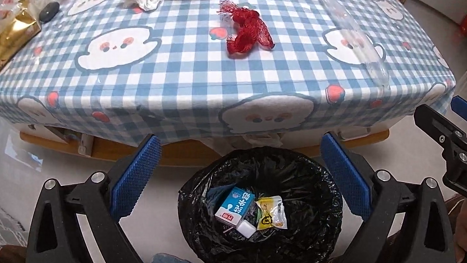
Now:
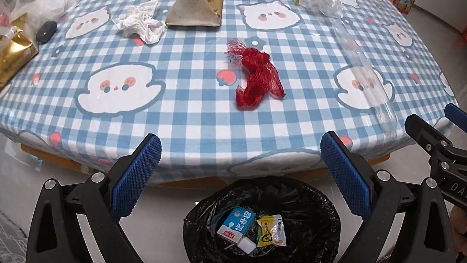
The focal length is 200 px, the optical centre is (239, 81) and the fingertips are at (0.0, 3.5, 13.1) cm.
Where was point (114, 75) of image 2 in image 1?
[113, 38]
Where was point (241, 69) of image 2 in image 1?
[233, 26]
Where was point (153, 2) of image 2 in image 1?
out of view
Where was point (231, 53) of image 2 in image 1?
[223, 12]
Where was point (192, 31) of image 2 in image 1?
out of view
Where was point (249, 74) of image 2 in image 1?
[239, 29]
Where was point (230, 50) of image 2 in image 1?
[222, 8]
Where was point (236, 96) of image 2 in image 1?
[227, 45]
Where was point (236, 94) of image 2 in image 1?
[227, 44]
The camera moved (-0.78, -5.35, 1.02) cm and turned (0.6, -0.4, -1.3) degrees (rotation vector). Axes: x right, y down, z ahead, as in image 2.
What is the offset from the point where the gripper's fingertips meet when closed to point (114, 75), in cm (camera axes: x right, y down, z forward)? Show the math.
In image 1: (113, 38)
Lens distortion: too large to triangulate
Depth ≈ 22.0 cm
Right of the camera ≈ -16.2 cm
Down from the camera ≈ -0.7 cm
Offset = (right, down, depth) − fingertips = (-16.2, -0.7, 22.0) − (0.0, 3.5, 13.1) = (-16.2, -4.2, 8.9) cm
Is that point where the fingertips would close? no
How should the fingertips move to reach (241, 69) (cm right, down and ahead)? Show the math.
In image 1: (233, 26)
Lens distortion: small
Without the rotation = (233, 26) rotated by (-0.6, 0.4, 1.3) degrees = (236, 28)
Shift in y = 28 − 69 = -41 px
Pixels from centre = 28 − 81 = -53 px
Depth = (focal length × move down − pixels from centre × move ahead) / shift = (200 × (-5.35) − (-53) × 1.02) / (-41) = (-1070 − (-54.06)) / (-41) = -1015.94 / (-41) = 24.8 cm
Right of the camera = (x − centre x) × depth / focal length = (241 − 239) × 24.8 / 200 = 0.2 cm
Down from the camera = (y − centre y) × depth / focal length = (69 − 81) × 24.8 / 200 = -1.5 cm
Offset = (right, down, depth) − fingertips = (0.2, -1.5, 24.8) − (0.0, 3.5, 13.1) = (0.2, -5.0, 11.7) cm
Is that point where the fingertips would close? no
